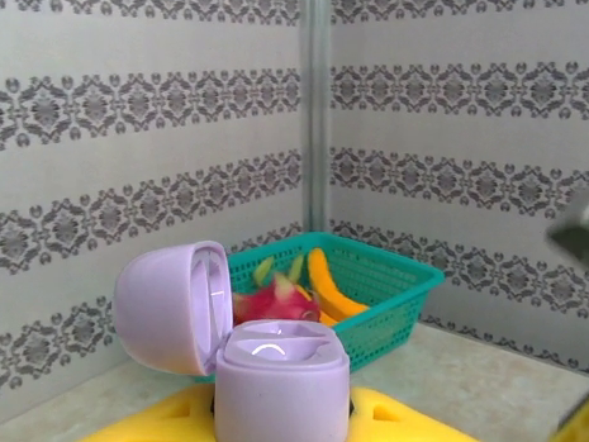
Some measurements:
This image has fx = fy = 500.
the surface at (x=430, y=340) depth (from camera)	71.1 cm
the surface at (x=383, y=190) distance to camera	83.9 cm
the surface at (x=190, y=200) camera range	71.0 cm
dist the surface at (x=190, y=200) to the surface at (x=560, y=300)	53.9 cm
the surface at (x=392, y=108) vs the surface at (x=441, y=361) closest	the surface at (x=441, y=361)
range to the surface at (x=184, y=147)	68.6 cm
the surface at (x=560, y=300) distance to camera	70.1 cm
